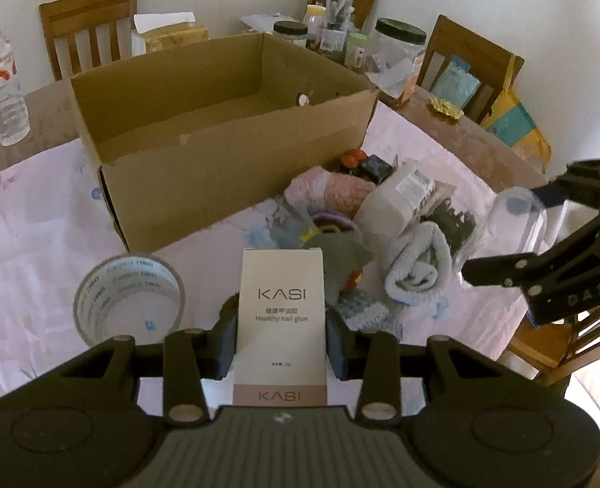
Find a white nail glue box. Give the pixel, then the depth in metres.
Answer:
(280, 325), 0.141 metres

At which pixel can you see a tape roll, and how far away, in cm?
(130,299), 24.0 cm

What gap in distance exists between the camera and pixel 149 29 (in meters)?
0.47

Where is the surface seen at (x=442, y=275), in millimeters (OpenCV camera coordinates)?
(111, 25, 237)

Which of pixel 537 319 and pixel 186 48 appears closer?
pixel 537 319

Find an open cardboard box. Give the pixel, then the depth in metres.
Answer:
[220,127], 0.223 metres

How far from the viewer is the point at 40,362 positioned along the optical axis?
185mm

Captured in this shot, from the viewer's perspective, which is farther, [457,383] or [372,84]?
[372,84]

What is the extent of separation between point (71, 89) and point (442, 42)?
1220mm

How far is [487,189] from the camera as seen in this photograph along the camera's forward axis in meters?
0.42

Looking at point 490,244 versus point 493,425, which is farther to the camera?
point 490,244

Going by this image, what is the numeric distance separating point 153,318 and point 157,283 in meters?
0.03

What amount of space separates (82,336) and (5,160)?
37.5 centimetres

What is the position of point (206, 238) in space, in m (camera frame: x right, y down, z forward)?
(-0.085, -0.005, 0.292)

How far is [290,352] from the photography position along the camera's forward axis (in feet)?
0.44

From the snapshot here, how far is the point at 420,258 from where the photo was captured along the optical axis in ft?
0.83

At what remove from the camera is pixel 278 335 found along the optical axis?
0.455ft

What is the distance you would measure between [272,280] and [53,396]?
0.362 feet

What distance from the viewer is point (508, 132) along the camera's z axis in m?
0.89

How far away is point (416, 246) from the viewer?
0.806ft
